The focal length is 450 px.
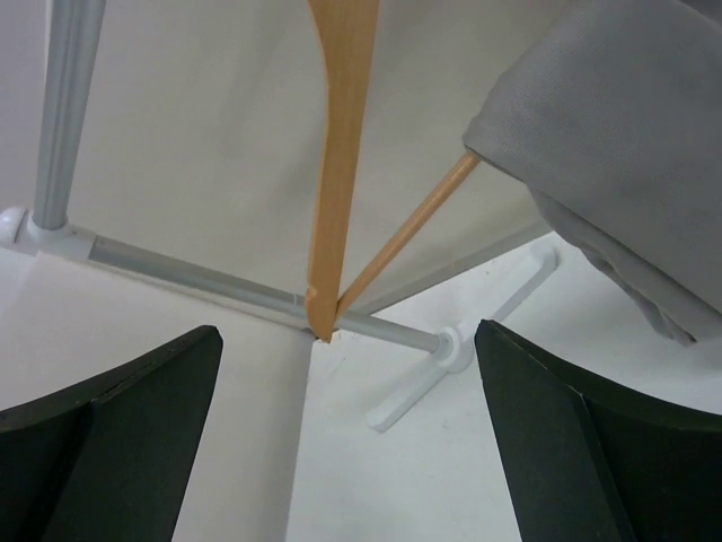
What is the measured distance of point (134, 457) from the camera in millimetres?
94

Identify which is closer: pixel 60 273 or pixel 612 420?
pixel 612 420

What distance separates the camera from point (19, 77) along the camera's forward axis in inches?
16.90

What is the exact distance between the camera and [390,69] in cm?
39.0

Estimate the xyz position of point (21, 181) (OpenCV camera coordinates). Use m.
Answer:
(-0.447, -0.122, 0.578)

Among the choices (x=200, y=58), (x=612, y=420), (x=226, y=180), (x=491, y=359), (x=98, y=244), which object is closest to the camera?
(x=612, y=420)

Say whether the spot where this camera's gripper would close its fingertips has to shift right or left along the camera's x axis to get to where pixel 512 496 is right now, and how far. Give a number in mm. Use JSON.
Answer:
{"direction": "right", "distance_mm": 44}

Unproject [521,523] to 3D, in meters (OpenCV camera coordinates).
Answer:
(0.039, 0.061, 0.109)

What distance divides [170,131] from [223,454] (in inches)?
25.31

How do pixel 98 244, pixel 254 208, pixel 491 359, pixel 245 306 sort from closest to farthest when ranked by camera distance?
pixel 491 359 → pixel 98 244 → pixel 254 208 → pixel 245 306

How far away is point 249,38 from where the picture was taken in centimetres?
38.1

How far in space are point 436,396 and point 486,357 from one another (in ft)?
1.609

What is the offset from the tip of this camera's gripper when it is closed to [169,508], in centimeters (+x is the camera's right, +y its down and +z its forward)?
(-4.3, 3.9, -3.9)

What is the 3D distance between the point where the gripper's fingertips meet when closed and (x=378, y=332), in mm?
367

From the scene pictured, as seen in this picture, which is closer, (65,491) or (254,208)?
(65,491)

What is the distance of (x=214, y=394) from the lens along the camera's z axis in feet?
2.943

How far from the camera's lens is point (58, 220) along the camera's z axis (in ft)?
1.016

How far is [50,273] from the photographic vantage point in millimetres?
791

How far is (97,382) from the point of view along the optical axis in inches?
3.72

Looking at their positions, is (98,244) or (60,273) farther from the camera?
(60,273)

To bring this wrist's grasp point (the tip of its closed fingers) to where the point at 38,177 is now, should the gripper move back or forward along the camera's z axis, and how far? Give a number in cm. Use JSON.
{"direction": "forward", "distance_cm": 13.0}

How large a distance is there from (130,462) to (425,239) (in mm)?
563

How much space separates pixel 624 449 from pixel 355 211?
53.6 cm

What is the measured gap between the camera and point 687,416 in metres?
0.070

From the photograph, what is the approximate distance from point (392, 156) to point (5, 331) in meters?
0.707

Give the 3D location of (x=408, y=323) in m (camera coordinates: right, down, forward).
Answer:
(0.073, 0.078, 0.712)

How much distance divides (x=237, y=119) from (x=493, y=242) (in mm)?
367
